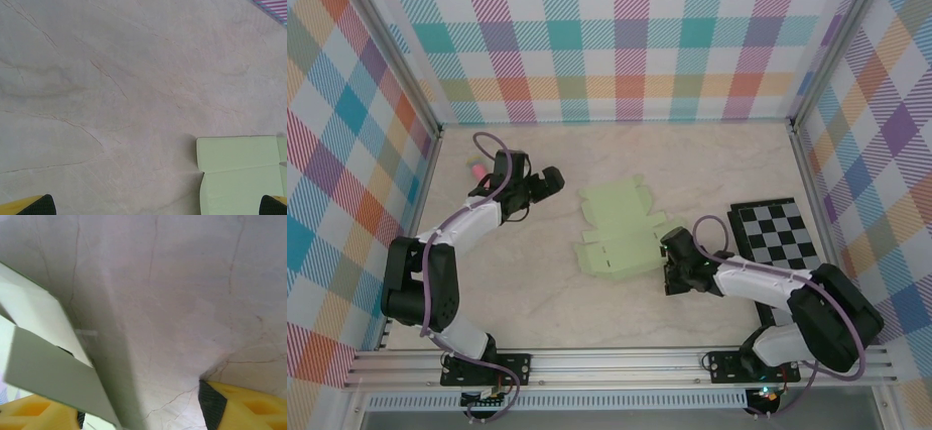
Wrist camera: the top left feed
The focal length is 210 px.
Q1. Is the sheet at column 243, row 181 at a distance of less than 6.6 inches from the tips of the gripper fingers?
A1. No

